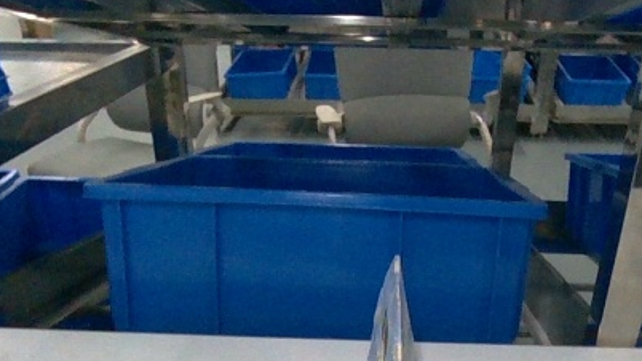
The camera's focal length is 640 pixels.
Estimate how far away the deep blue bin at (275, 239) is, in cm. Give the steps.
Actual span ≈ 43.0 cm
Opposite edges: (107, 235), (529, 247)
Span in the image = √((529 − 107)² + (247 − 235)²) = 422 px
Distance = focal length × actual span ÷ span in the image = 640 × 43.0 ÷ 422 = 65.2 cm
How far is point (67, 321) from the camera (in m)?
0.831
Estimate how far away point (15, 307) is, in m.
0.774
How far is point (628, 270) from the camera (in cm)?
57.4
